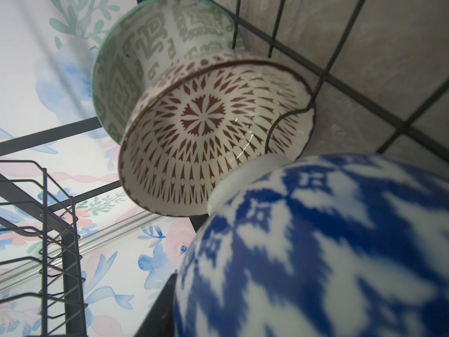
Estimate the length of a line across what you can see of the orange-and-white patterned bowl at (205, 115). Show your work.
Real size ≈ 9.3 cm
Edge pixels: (130, 198), (265, 58)
Apparent size = √((265 − 130)² + (198 − 58)²) = 194 px
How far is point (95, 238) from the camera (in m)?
0.581
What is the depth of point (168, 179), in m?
0.141
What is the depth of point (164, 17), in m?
0.106
